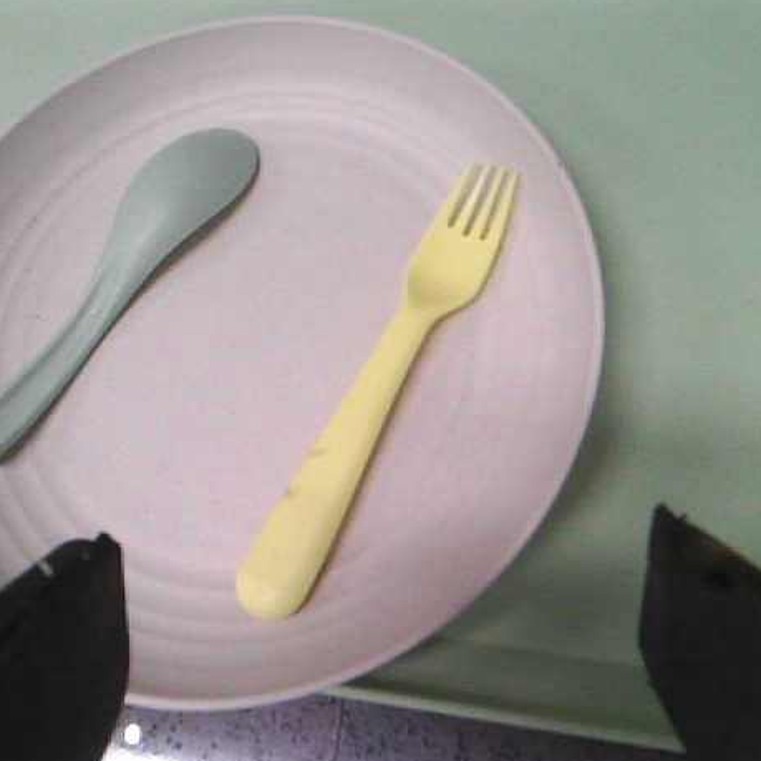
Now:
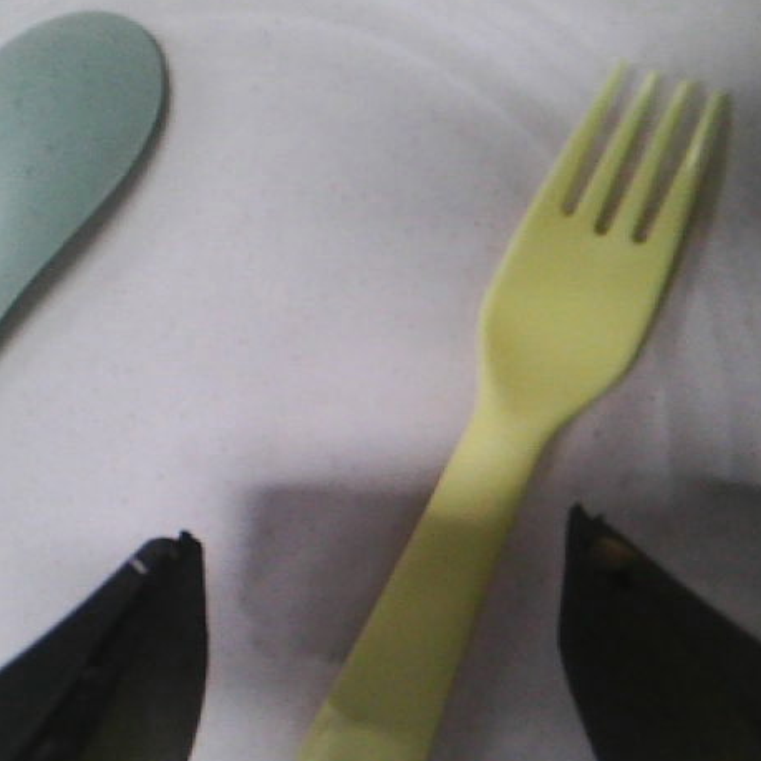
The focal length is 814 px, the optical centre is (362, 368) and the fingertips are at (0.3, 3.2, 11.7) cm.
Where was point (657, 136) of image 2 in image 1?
[490, 192]
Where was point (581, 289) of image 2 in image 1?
[454, 256]
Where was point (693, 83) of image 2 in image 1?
[506, 168]
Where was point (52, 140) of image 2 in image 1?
[202, 174]
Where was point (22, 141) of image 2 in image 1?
[188, 173]
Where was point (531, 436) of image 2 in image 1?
[426, 318]
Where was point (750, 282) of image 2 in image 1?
[532, 258]
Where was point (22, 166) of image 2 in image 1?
[186, 185]
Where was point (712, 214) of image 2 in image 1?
[516, 228]
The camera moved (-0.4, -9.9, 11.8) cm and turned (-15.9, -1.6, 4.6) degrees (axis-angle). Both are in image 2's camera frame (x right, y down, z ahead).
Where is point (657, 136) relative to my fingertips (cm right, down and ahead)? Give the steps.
Same point in image 1: (490, 192)
Lens distortion: small
Without the rotation = (490, 192) rotated by (15.9, 1.6, -4.6) degrees = (503, -80)
Parallax in y = -80 - 136 = -216 px
Pixels from centre = -80 - 368 = -448 px
Depth = (focal length · move down - pixels from centre · move ahead) / parallax = (814 · (-9.9) - (-448) · 11.8) / (-216) = (-8058.6 - (-5286.4)) / (-216) = -2772.2 / (-216) = 12.8 cm
Right of the camera = (x - centre x) · depth / focal length = (657 - 362) · 12.8 / 814 = 4.6 cm
Down from the camera = (y - centre y) · depth / focal length = (136 - 368) · 12.8 / 814 = -3.6 cm
Offset = (right, down, depth) - fingertips = (4.6, -3.6, 12.8) - (0.3, 3.2, 11.7) = (4.3, -6.8, 1.1) cm
If I closed now, would that point be between the fingertips? no
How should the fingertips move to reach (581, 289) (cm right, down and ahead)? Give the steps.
Same point in image 1: (454, 256)
Lens distortion: small
Without the rotation = (454, 256) rotated by (15.9, 1.6, -4.6) degrees = (466, 0)
Parallax in y = 0 - 289 = -289 px
Pixels from centre = 0 - 368 = -368 px
Depth = (focal length · move down - pixels from centre · move ahead) / parallax = (814 · (-9.9) - (-368) · 11.8) / (-289) = (-8058.6 - (-4342.4)) / (-289) = -3716.2 / (-289) = 12.9 cm
Right of the camera = (x - centre x) · depth / focal length = (581 - 362) · 12.9 / 814 = 3.5 cm
Down from the camera = (y - centre y) · depth / focal length = (289 - 368) · 12.9 / 814 = -1.3 cm
Offset = (right, down, depth) - fingertips = (3.5, -1.3, 12.9) - (0.3, 3.2, 11.7) = (3.2, -4.5, 1.2) cm
If I closed now, would that point be between the fingertips? no
